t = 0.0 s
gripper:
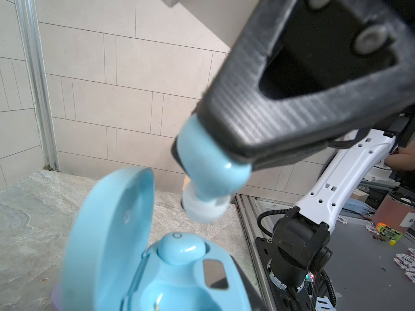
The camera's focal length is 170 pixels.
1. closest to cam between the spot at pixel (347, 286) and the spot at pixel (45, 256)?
spot at pixel (45, 256)
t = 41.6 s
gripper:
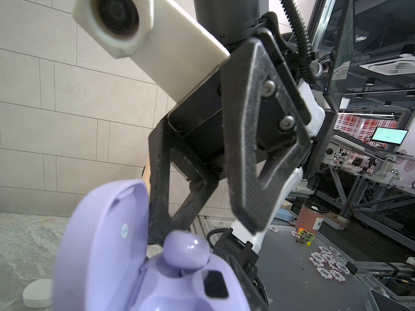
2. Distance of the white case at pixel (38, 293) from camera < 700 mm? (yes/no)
Yes
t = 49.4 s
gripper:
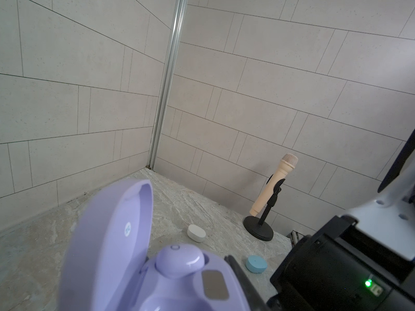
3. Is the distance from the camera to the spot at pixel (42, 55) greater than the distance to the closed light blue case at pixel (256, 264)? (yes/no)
No
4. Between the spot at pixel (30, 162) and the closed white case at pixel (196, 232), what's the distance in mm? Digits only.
483
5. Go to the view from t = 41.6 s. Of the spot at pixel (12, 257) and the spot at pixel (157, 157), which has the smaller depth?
spot at pixel (157, 157)
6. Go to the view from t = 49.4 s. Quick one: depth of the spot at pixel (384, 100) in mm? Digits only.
628
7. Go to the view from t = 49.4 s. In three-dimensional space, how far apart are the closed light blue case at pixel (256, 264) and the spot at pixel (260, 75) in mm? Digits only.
612
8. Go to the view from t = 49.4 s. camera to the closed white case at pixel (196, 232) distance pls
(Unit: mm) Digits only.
531
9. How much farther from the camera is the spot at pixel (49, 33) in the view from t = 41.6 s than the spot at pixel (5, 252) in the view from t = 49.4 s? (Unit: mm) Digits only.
131
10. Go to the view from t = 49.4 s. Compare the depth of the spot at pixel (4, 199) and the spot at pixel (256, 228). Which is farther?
spot at pixel (256, 228)
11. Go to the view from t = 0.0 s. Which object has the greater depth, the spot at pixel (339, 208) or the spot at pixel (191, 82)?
spot at pixel (191, 82)
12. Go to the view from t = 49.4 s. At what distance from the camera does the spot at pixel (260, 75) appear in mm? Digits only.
705
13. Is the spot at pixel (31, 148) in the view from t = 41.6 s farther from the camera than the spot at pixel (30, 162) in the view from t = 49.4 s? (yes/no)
Yes
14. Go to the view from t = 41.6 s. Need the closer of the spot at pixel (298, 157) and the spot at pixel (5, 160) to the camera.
spot at pixel (298, 157)
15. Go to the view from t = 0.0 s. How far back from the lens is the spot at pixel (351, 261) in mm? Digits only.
490
